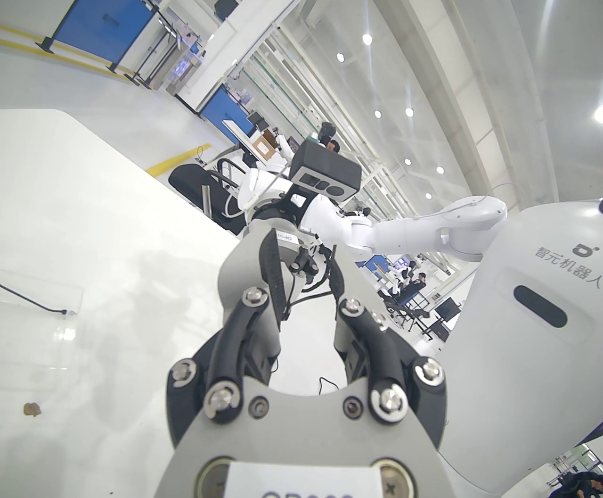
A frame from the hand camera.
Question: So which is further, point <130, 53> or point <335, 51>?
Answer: point <335, 51>

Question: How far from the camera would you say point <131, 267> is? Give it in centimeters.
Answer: 35 centimeters

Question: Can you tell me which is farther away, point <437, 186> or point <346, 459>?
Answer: point <437, 186>

